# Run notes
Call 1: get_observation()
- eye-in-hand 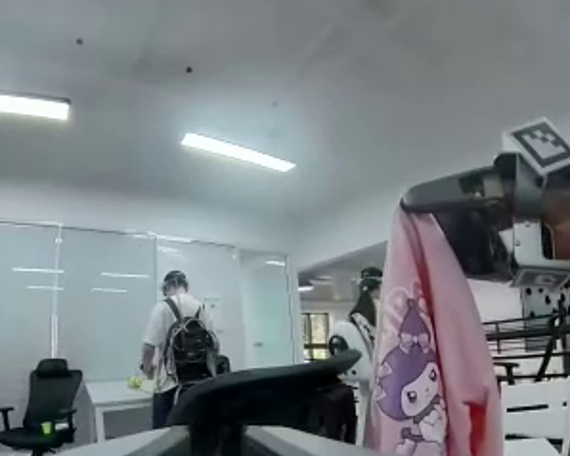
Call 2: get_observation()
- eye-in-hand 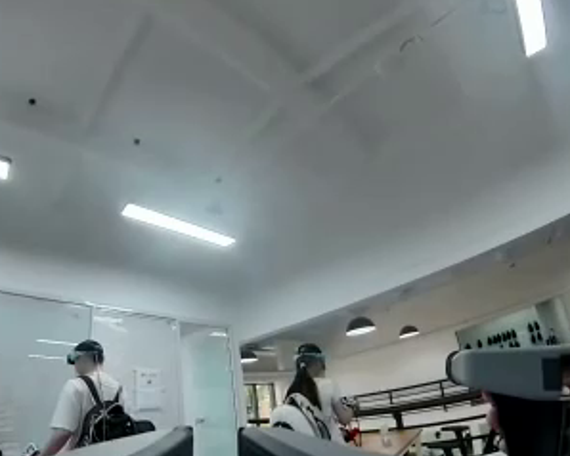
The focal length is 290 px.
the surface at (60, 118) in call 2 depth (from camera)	2.27 m
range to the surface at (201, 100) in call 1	3.23 m
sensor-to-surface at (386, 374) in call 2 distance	6.59 m
